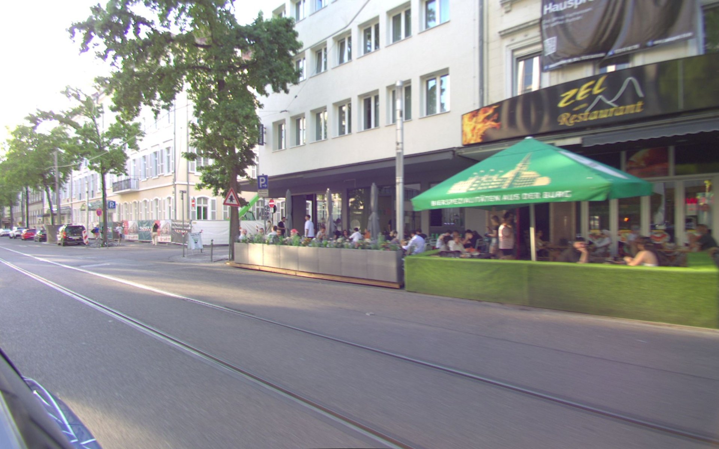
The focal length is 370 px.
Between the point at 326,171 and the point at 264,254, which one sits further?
the point at 326,171

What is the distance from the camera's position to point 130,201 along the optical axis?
37.2 metres

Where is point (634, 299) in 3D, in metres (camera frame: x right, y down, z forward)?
(4.50, 1.18, 5.99)

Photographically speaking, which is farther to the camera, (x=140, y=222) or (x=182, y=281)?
(x=140, y=222)

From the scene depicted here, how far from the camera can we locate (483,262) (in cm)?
762

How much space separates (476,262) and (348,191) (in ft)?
34.2

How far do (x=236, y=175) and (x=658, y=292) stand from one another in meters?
14.4

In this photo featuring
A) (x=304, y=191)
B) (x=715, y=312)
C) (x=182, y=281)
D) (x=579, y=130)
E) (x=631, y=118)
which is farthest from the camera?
(x=304, y=191)

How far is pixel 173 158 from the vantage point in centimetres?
3021

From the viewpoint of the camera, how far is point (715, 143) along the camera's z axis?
9354mm

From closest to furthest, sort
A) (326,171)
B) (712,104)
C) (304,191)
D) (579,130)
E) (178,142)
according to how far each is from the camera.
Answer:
(712,104) < (579,130) < (326,171) < (304,191) < (178,142)

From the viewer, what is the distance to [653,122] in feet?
26.7

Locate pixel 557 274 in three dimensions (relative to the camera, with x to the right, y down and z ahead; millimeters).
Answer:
(3640, 900, 6683)

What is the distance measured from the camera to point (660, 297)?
225 inches

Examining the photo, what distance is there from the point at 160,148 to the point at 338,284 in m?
28.3

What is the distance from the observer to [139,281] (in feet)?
35.1

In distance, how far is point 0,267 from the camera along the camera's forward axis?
1539 cm

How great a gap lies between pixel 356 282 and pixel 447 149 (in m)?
6.72

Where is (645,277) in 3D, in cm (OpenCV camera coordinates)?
(460, 84, 589)

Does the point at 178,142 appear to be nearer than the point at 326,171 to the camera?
No

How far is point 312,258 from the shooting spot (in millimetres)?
11118

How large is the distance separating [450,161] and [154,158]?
29.9 meters

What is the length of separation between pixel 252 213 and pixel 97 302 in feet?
91.0
